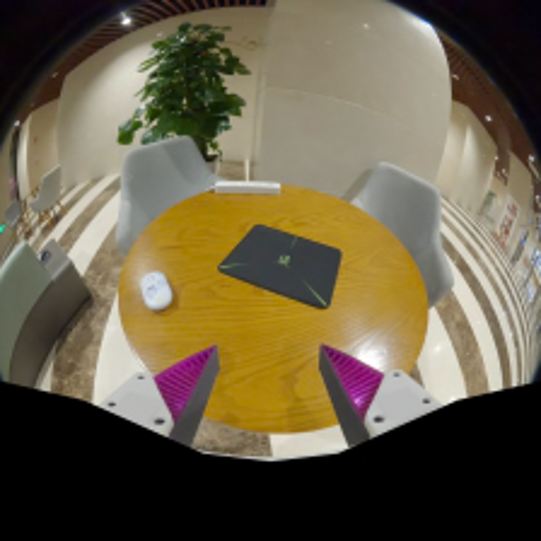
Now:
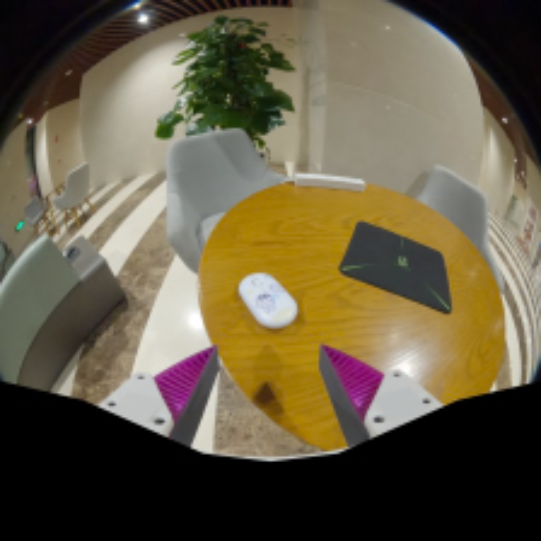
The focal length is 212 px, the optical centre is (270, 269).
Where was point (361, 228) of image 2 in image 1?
[255, 230]
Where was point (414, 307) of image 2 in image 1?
[278, 301]
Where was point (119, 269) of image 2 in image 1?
[85, 269]
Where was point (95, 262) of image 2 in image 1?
[63, 263]
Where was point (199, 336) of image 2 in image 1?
hidden
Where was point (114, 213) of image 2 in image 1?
[83, 214]
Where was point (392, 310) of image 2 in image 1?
[254, 302]
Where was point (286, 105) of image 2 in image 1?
[233, 109]
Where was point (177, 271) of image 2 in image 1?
hidden
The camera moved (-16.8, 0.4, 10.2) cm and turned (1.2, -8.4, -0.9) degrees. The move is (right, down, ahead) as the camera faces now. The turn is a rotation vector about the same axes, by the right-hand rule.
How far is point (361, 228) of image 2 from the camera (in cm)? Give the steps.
Same point in image 1: (255, 230)
Lens distortion: too large to triangulate
Depth by eye ≈ 45.1 cm
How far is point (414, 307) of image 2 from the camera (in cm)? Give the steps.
Same point in image 1: (278, 301)
Lens distortion: too large to triangulate
Depth by eye ≈ 29.4 cm
